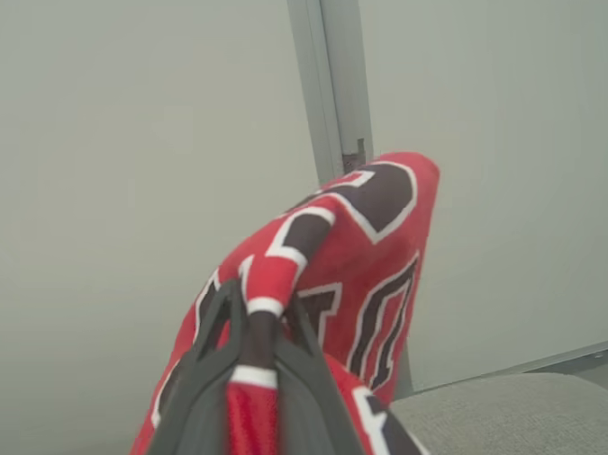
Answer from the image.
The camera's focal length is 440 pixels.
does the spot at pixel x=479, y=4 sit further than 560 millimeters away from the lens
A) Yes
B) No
B
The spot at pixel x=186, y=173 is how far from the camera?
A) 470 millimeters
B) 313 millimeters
A
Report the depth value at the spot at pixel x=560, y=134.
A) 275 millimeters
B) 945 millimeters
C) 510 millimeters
C
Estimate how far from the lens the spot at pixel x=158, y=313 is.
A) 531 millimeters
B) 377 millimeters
A
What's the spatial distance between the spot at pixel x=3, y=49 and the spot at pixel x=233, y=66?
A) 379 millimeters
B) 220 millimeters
B
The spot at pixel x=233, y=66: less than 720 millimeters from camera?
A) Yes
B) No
A
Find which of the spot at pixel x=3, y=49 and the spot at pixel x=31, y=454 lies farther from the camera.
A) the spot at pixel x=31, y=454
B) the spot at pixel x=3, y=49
A
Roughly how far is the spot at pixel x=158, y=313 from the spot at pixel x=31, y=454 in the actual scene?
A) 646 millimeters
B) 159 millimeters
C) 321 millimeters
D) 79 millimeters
C
